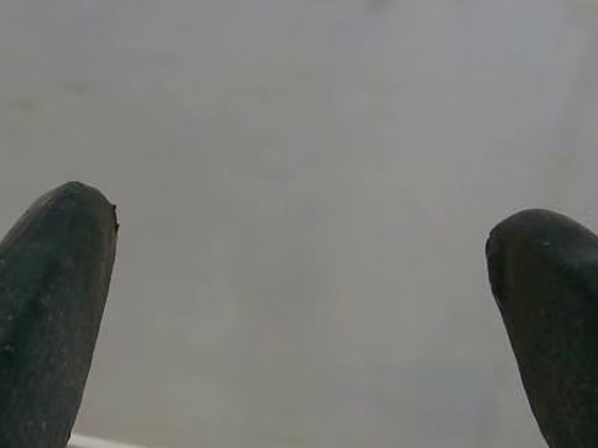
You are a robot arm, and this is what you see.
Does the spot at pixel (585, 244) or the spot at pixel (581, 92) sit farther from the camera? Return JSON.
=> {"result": "spot at pixel (581, 92)"}
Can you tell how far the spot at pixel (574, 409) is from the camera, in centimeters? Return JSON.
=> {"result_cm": 7.9}
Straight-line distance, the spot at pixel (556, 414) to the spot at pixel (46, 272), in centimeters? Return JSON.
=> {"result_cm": 7.0}
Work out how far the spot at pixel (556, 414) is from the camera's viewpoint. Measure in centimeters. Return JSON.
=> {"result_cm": 8.3}
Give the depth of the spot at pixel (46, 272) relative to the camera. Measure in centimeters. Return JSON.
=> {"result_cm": 6.9}
